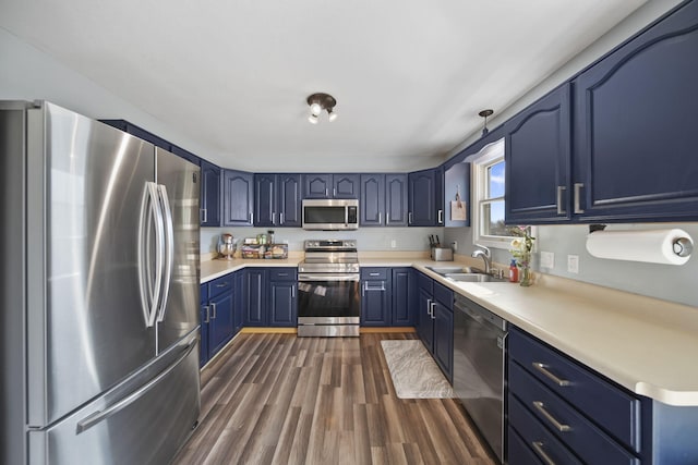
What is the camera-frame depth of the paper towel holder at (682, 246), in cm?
104.3
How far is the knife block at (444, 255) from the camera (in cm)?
343.5
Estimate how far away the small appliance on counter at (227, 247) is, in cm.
370.9
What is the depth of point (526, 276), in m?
1.90
